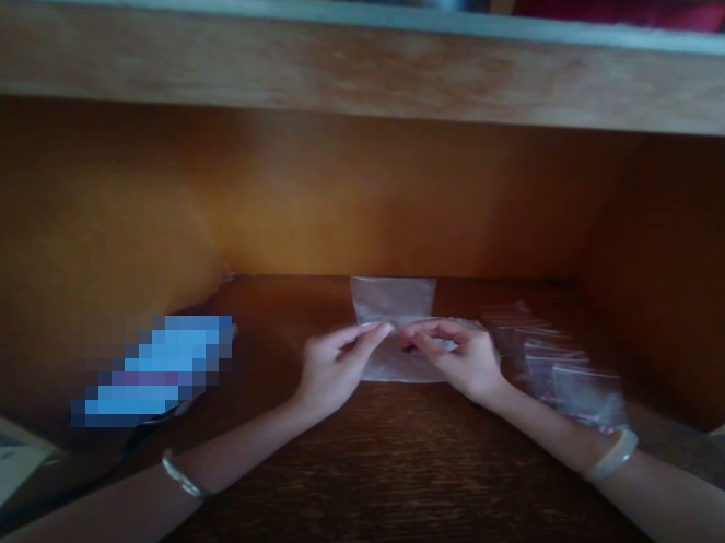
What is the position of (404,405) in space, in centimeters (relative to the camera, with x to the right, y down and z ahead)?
(4.2, 17.7, 32.5)

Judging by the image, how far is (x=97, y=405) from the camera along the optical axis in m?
0.319

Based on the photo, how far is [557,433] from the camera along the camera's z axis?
0.239m

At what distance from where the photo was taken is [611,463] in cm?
20.7

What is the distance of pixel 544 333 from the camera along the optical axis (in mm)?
391

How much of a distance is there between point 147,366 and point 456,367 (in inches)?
11.22

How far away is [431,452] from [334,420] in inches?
3.89

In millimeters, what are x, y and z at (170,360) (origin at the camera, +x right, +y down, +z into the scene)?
(-182, 118, 364)

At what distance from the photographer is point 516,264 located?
53.4 centimetres

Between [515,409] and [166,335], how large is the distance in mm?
346

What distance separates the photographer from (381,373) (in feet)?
1.217

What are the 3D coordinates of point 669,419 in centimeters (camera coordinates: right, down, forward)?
(30.7, 19.6, 28.1)

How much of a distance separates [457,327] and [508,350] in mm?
118

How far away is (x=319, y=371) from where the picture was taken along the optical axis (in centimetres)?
30.2

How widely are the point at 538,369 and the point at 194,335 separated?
36.9 cm

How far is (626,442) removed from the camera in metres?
0.214

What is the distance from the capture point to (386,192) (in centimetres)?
50.0

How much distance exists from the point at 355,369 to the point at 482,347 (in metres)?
0.120
